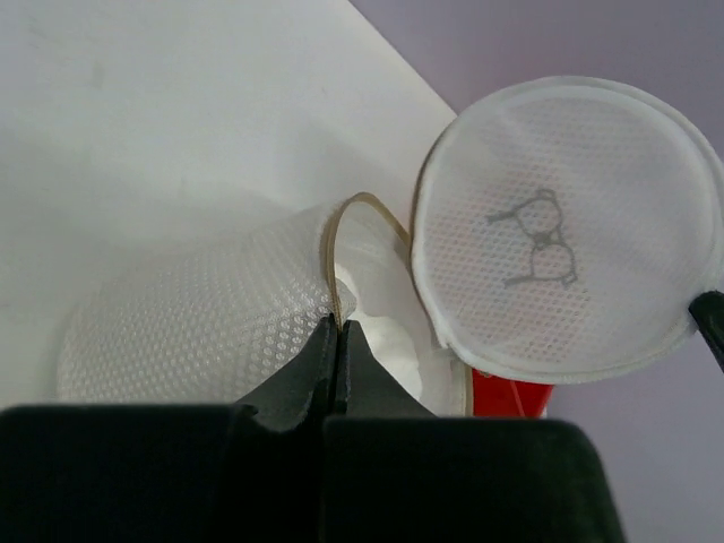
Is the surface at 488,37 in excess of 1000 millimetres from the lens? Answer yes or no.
no
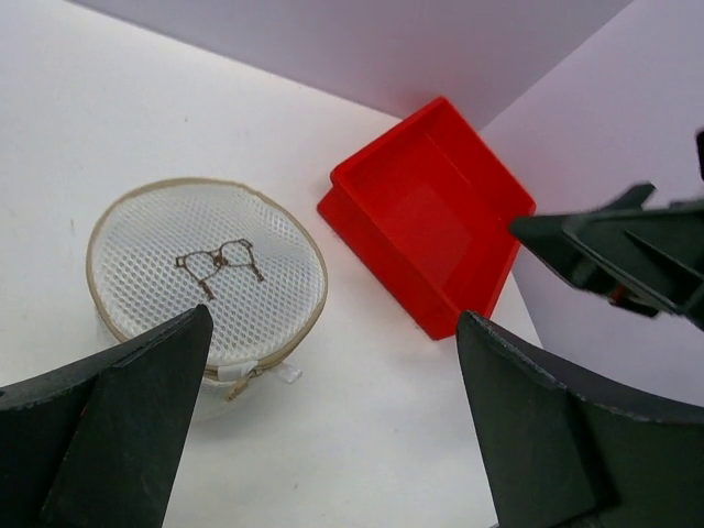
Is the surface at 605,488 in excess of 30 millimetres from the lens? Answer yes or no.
yes
